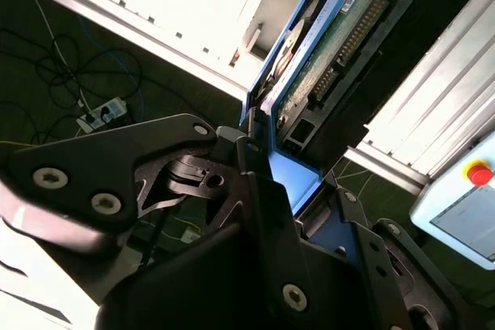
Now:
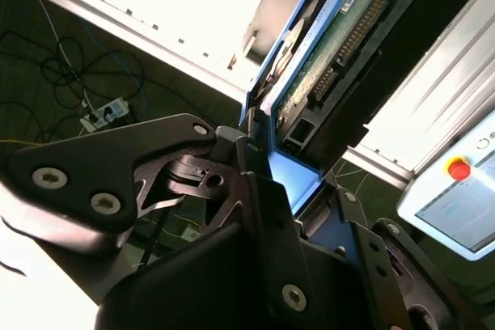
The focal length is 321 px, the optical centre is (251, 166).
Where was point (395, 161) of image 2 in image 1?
[408, 164]
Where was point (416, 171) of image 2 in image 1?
[431, 175]
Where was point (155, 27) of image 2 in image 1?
[151, 19]
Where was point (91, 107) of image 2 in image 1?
[88, 108]
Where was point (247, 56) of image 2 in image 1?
[251, 51]
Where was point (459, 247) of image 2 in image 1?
[475, 256]
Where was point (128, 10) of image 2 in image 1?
[121, 2]
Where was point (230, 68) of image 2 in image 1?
[232, 64]
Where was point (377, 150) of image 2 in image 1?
[390, 153]
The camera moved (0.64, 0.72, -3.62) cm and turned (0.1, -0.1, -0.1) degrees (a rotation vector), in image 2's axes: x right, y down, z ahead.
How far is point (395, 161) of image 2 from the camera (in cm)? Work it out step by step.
Match in image 1: (408, 164)
Lens distortion: small
Without the rotation = (408, 164) rotated by (-0.1, 0.1, 0.1) degrees = (409, 165)
Disparity in x = 409 − 395 = 14 px
Pixels from centre = 409 − 251 = 158 px
Depth = (focal length × move right − pixels from centre × move ahead) / disparity = (321 × 0.64 − 158 × (-3.62)) / 14 = (205.44 − (-571.96)) / 14 = 777.4 / 14 = 55.5 cm
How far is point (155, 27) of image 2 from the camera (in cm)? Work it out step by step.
Match in image 1: (151, 19)
Lens distortion: small
Without the rotation = (151, 19) rotated by (-0.1, 0.1, 0.1) degrees = (152, 20)
Disparity in y = 20 − 27 = -7 px, too small to triangulate
Estimated depth ≈ 45.0 cm
